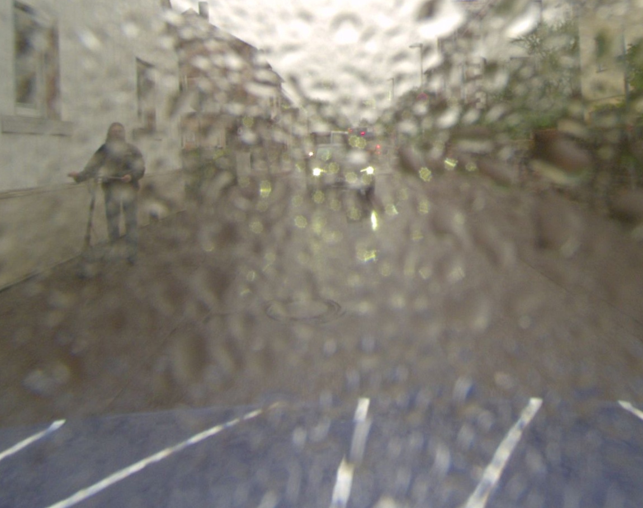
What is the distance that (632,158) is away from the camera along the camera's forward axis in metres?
7.40

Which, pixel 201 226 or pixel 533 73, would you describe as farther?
pixel 533 73

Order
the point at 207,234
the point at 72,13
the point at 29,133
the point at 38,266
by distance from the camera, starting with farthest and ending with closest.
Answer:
1. the point at 207,234
2. the point at 72,13
3. the point at 38,266
4. the point at 29,133

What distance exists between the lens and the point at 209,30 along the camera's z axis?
36.1 metres

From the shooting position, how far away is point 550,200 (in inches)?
424

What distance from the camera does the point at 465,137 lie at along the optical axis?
19.8 meters

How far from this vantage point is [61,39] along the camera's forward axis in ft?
21.3

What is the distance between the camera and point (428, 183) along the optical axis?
16589 millimetres

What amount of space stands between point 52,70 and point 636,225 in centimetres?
814

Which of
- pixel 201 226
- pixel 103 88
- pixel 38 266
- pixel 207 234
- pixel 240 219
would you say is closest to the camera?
pixel 38 266

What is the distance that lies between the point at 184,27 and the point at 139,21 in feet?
102

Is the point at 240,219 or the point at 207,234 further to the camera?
the point at 240,219

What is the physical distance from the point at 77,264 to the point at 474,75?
868 inches

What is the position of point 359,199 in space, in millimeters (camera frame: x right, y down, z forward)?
(1076, -1503, 13623)

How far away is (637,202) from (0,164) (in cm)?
858

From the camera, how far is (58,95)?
6413 mm

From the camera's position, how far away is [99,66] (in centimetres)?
744

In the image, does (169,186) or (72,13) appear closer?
(72,13)

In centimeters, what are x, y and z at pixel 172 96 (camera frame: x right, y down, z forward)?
(-316, -338, 1077)

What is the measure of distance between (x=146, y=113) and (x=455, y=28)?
2155cm

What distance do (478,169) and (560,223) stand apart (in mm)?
11181

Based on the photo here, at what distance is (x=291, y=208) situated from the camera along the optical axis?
1266 cm

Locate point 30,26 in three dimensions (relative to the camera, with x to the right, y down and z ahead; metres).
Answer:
(-3.40, -2.67, 5.86)
